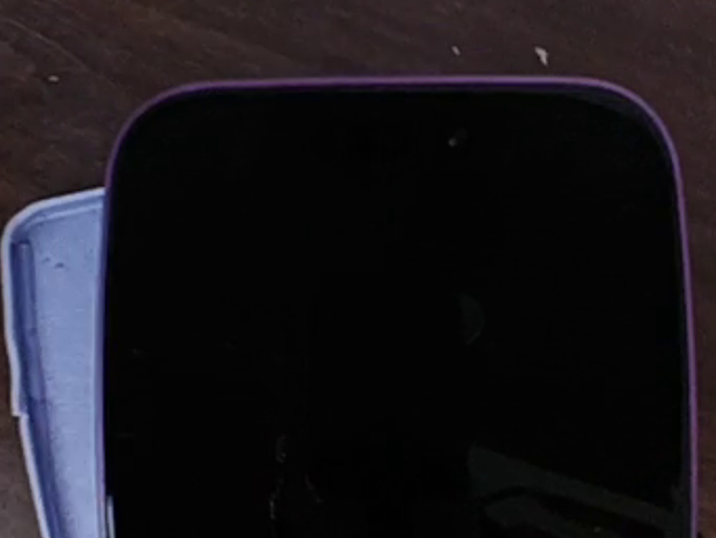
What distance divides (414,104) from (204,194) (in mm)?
27

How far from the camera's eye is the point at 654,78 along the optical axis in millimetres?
247

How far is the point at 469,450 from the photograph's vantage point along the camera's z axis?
8.1cm

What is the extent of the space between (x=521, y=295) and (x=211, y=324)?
0.036 metres

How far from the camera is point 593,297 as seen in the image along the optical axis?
81 millimetres

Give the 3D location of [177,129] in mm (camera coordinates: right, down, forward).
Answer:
(-22, -17, 83)

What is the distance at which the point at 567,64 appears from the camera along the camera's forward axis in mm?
247

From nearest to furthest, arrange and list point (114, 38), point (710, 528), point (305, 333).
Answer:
point (305, 333) < point (710, 528) < point (114, 38)

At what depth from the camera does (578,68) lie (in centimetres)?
24.7

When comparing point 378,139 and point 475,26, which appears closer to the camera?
point 378,139

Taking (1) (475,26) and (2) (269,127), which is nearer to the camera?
(2) (269,127)

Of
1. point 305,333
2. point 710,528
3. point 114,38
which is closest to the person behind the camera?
point 305,333

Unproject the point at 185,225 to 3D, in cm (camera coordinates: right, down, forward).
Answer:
(-2.0, -0.5, 8.2)

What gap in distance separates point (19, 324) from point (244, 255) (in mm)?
171

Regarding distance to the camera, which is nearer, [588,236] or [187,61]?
[588,236]

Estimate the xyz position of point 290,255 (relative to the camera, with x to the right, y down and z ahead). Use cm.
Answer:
(-0.8, -0.2, 8.2)

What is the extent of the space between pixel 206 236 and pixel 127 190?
12 mm

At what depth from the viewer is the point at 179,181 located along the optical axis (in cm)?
8.3

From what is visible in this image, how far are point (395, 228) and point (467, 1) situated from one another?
0.197m

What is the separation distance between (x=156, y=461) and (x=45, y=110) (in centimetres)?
20.0

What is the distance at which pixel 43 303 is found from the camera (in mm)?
223

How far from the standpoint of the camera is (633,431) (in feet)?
0.263

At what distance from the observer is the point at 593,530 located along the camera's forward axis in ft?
0.261
